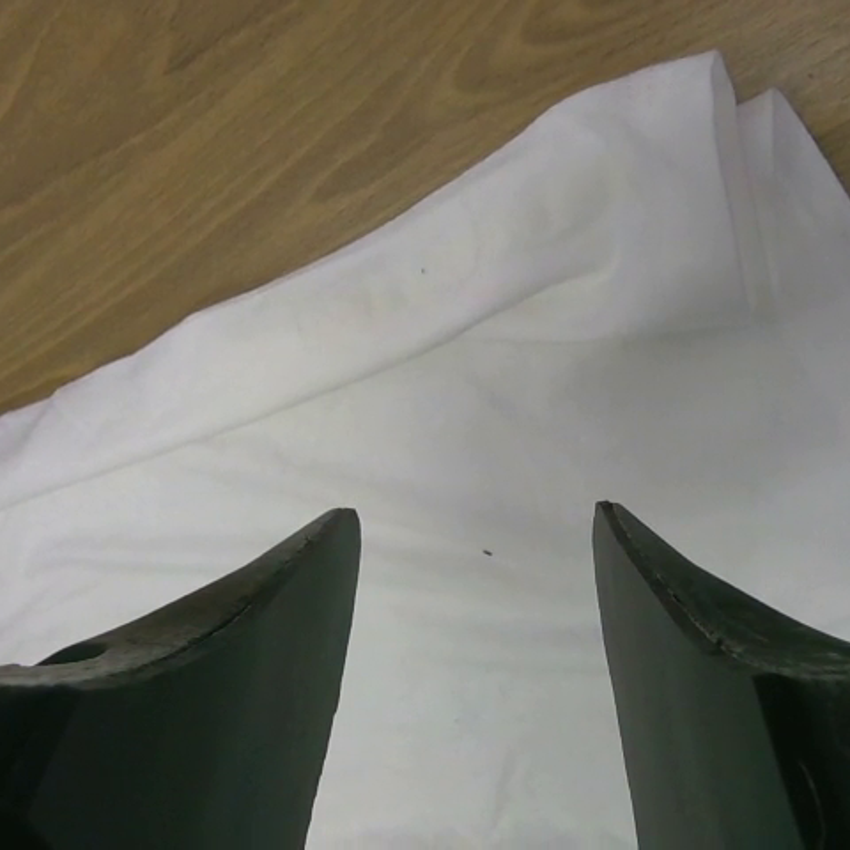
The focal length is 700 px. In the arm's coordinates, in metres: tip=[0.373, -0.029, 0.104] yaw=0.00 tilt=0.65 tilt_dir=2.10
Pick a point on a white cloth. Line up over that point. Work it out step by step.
White cloth: at (514, 408)
Going straight down, the gripper lands at: (568, 422)
Offset right in the picture ≈ -0.018 m
Offset up in the picture ≈ 0.002 m
Picture right, in the arm's axes = (cos(yaw), sin(yaw)) = (cos(0.00), sin(0.00)) = (1.000, 0.000)
Picture up, in the arm's axes = (-sin(yaw), cos(yaw)) = (0.000, 1.000)
Move = offset right × picture right + offset up × picture up = -0.018 × (1.000, 0.000) + 0.002 × (0.000, 1.000) = (-0.018, 0.002) m
Target = tip + move = (0.373, -0.029) + (-0.018, 0.002) = (0.355, -0.027) m
Distance to move = √((-0.018)² + 0.002²) = 0.018 m
Already lined up (within 0.02 m)? 0.018 < 0.02, so yes
